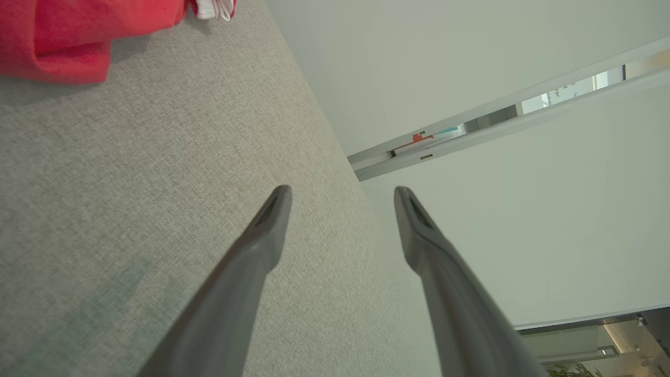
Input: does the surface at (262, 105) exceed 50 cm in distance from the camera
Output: No.
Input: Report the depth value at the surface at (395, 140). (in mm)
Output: 744 mm from the camera.
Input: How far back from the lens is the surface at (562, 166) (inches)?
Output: Estimated at 27.3 in.
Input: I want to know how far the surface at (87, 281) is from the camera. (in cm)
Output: The camera is 11.2 cm from the surface at (87, 281).
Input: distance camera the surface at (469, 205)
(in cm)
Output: Somewhere near 81.2 cm.
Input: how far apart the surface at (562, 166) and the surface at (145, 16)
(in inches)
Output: Close to 36.6 in.
